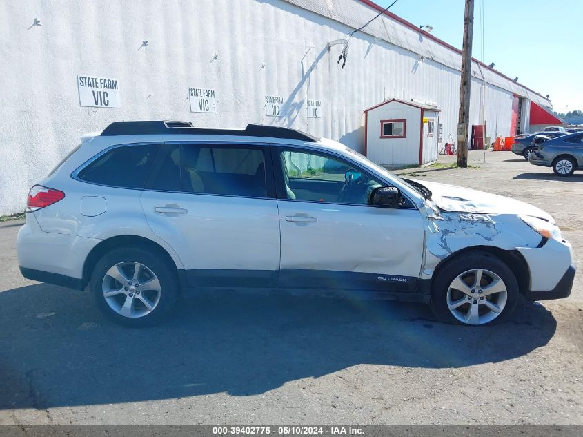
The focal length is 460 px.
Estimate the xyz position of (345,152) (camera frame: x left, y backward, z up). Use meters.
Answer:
(-0.48, -4.12, 0.59)

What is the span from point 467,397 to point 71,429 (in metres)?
2.53

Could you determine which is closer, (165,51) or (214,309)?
(214,309)

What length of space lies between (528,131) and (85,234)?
2471 inches

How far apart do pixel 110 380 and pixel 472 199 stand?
344 cm

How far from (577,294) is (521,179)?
452 inches

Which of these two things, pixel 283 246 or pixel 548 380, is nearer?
pixel 548 380

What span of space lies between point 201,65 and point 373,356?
11.3 metres

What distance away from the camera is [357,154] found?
435cm

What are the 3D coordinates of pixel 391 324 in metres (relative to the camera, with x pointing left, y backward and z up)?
(-0.92, -4.23, -0.97)

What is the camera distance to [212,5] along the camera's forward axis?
13.2 metres

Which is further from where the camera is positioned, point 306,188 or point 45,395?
point 306,188

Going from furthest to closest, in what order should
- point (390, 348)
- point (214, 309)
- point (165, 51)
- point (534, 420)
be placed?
point (165, 51)
point (214, 309)
point (390, 348)
point (534, 420)

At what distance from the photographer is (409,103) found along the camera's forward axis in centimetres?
2025

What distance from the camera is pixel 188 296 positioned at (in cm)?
417

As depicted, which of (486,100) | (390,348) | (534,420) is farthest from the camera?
(486,100)

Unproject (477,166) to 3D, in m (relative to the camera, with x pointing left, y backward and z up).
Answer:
(-8.26, -20.50, 2.33)

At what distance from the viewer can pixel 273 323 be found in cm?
425

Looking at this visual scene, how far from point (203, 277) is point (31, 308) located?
192 centimetres

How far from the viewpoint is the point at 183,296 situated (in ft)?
13.7

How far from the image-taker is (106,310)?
4105 millimetres

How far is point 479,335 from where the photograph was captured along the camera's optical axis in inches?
156

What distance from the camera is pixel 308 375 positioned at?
338 cm
